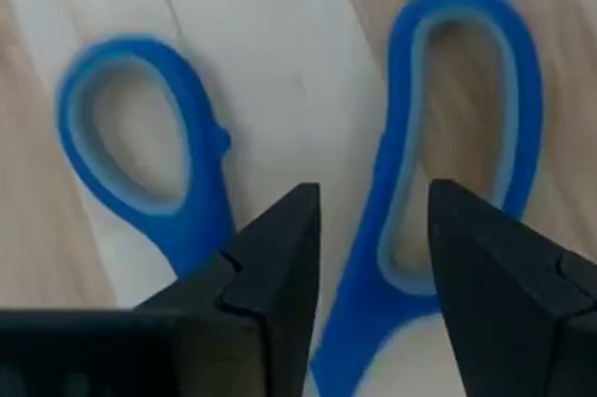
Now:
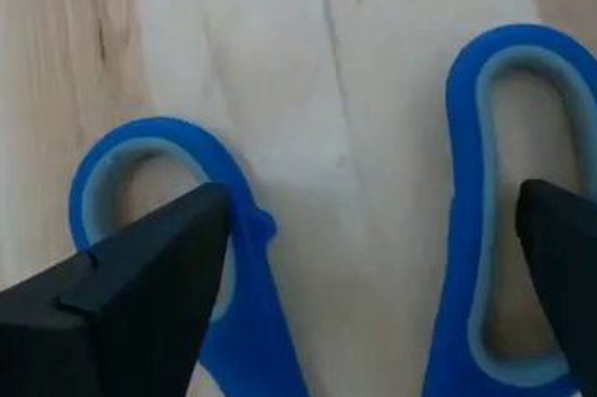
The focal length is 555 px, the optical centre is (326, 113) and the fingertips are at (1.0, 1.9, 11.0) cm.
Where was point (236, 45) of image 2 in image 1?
[88, 7]
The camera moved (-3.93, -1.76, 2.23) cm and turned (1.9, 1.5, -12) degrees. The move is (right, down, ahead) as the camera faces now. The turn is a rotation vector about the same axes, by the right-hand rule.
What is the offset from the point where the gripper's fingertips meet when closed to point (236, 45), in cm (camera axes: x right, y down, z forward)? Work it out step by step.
In image 1: (88, 7)
Lens distortion: small
Without the rotation = (88, 7) rotated by (-1.9, -1.5, 12) degrees = (98, -24)
Disparity in x = 98 − 236 = -138 px
Pixels from centre = 98 − 326 = -228 px
Depth = (focal length × move right − pixels from centre × move ahead) ÷ disparity = (555 × (-3.93) − (-228) × 2.23) ÷ (-138) = (-2181.15 − (-508.44)) ÷ (-138) = -1672.71 ÷ (-138) = 12.1 cm
Right of the camera = (x − centre x) × depth ÷ focal length = (236 − 326) × 12.1 ÷ 555 = -2.0 cm
Down from the camera = (y − centre y) × depth ÷ focal length = (45 − 113) × 12.1 ÷ 555 = -1.5 cm
From the fingertips = (right, down, depth) − fingertips = (-2.0, -1.5, 12.1) − (1.0, 1.9, 11.0) = (-3.0, -3.4, 1.1) cm
Between the fingers? no
